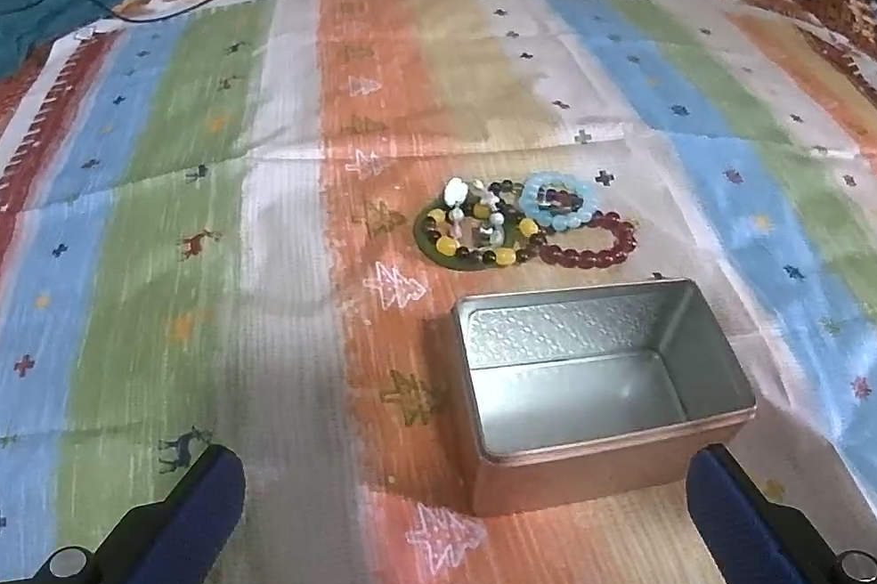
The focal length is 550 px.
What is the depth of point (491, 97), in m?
0.515
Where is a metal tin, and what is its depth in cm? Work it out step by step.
Location: (596, 403)
Endpoints: (590, 289), (615, 494)
Apparent size = sqrt((615 - 590)**2 + (494 - 289)**2) = 207 px
Physical size ~ 11.1 cm
Distance = focal length * physical size / apparent size = 550 * 11.1 / 207 = 29.5 cm
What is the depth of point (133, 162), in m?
0.423
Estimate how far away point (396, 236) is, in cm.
38.9
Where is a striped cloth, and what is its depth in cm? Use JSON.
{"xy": [189, 212], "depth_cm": 38.6}
